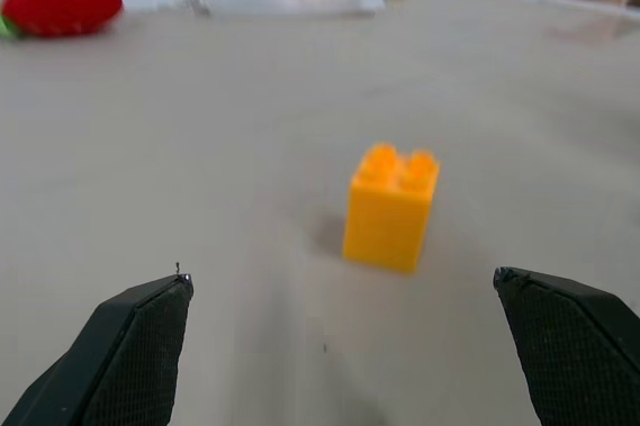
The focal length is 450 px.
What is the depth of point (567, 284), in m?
0.082
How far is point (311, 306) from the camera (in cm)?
18.3
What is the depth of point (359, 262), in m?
0.202
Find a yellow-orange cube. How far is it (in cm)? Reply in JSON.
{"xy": [391, 184], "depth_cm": 17.7}
